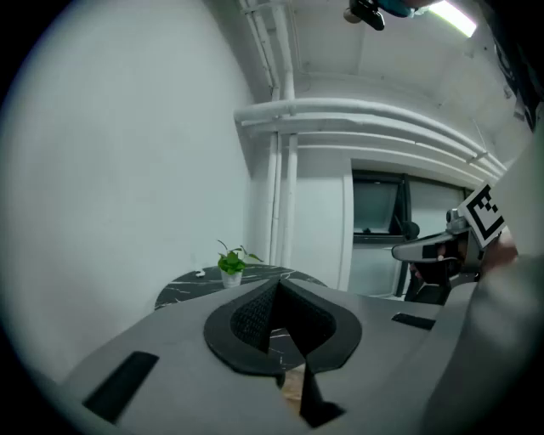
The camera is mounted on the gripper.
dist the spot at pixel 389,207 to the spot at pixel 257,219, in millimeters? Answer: 1788
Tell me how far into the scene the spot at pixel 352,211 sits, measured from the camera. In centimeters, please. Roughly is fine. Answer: 120
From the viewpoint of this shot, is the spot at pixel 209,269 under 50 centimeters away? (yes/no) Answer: No
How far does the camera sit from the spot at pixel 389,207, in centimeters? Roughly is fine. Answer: 143
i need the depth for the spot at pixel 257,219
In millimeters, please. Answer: 1369
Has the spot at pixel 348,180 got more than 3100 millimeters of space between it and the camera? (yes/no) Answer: No
